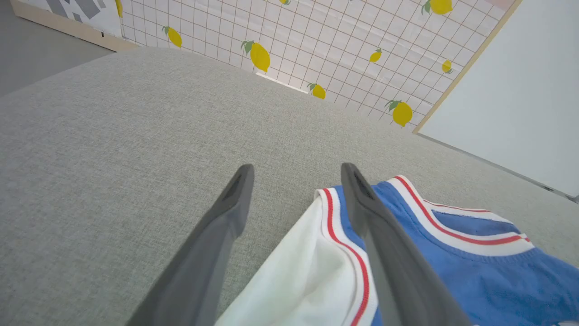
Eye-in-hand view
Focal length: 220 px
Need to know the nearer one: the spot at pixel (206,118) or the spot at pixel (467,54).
The spot at pixel (206,118)
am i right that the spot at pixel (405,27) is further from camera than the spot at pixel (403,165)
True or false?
True
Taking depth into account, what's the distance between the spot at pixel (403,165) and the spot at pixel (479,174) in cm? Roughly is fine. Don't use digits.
Seventeen centimetres
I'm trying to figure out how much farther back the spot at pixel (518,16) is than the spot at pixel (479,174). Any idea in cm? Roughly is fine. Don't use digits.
Thirty-nine centimetres
